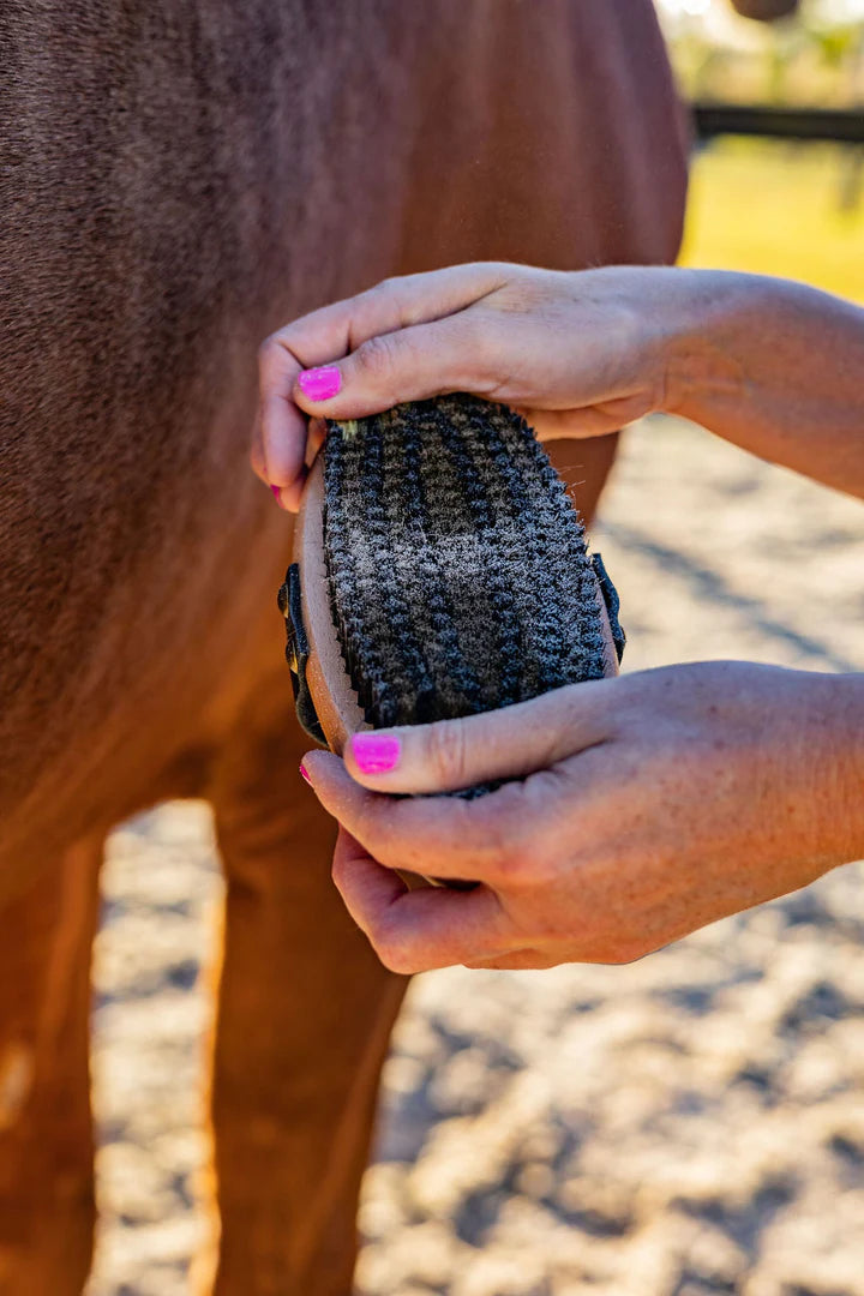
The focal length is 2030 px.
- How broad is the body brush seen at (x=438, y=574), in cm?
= 9.1
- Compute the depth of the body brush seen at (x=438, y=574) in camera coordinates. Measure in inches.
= 20.8
